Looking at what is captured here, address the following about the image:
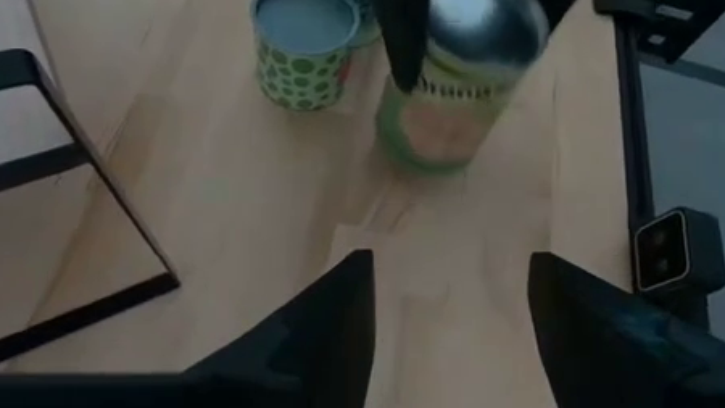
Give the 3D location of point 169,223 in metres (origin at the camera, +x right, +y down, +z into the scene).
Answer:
(-0.108, 0.011, 0.307)

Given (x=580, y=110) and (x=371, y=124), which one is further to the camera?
(x=580, y=110)

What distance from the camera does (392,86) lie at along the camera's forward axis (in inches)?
11.25

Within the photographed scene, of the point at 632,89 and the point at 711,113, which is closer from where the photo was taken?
the point at 632,89

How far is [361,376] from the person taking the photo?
0.091 m

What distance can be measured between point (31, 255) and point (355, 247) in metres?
0.171

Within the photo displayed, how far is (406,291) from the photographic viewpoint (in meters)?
0.307

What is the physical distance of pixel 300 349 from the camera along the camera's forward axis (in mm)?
66

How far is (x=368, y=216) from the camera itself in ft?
1.065

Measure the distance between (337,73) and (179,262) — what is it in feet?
0.476

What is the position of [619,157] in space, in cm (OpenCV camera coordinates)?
(19.0, -3.4, 36.8)

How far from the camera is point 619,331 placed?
2.67 inches

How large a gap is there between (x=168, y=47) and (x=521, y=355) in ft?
0.986

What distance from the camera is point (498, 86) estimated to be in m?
0.244

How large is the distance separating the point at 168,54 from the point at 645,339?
13.98 inches

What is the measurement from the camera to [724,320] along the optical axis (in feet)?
4.047

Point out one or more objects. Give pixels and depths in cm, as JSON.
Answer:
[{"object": "green-dotted can", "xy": [297, 39], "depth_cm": 31.2}]

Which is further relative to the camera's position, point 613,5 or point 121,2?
point 613,5
